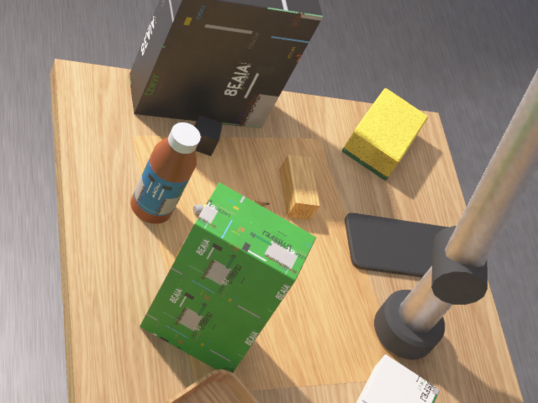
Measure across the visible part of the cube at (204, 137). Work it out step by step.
Physical size ~ 3.9 cm
Edges: (200, 152), (211, 119)
Apparent size = sqrt((211 - 200)**2 + (152 - 119)**2) = 35 px
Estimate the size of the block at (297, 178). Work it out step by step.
Physical size ~ 7.5 cm
Edges: (294, 155), (304, 218)
Apparent size = sqrt((304 - 294)**2 + (218 - 155)**2) = 64 px
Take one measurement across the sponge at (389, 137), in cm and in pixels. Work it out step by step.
Physical size ~ 6.4 cm
Edges: (362, 119), (407, 149)
Apparent size = sqrt((407 - 362)**2 + (149 - 119)**2) = 54 px
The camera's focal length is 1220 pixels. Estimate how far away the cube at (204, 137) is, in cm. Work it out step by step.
Distance = focal length * physical size / apparent size = 1220 * 3.9 / 35 = 135.9 cm
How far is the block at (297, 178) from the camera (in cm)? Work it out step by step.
Distance = focal length * physical size / apparent size = 1220 * 7.5 / 64 = 143.0 cm
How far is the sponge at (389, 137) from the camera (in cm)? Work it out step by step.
Distance = focal length * physical size / apparent size = 1220 * 6.4 / 54 = 144.6 cm
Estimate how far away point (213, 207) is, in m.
1.107
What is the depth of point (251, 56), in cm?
134.2
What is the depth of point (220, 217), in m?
1.103
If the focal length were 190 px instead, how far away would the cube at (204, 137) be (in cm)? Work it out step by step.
Distance = focal length * physical size / apparent size = 190 * 3.9 / 35 = 21.2 cm
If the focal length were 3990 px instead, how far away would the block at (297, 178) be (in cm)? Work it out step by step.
Distance = focal length * physical size / apparent size = 3990 * 7.5 / 64 = 467.6 cm
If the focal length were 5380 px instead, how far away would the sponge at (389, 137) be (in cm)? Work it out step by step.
Distance = focal length * physical size / apparent size = 5380 * 6.4 / 54 = 637.6 cm
